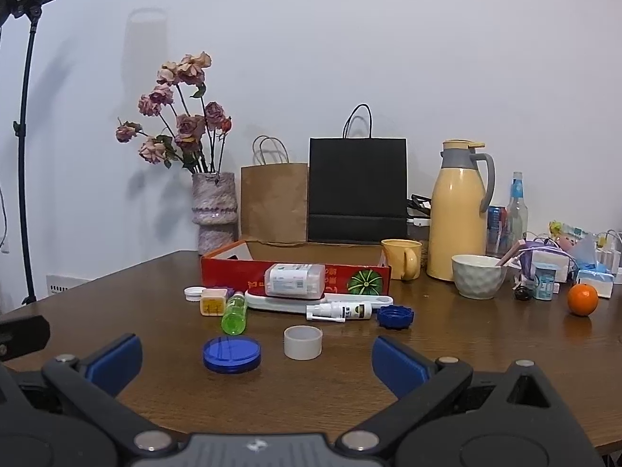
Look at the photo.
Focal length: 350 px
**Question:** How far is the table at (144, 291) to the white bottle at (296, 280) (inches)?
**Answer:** 12.7in.

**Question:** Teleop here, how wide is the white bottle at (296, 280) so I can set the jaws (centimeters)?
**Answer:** 5.3cm.

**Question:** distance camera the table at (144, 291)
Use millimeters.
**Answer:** 663mm.

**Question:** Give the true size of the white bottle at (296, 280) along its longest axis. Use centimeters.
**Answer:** 8.8cm.

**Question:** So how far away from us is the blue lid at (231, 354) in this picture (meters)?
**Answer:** 0.377m.

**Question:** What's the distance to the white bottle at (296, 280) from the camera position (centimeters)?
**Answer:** 50.6cm.

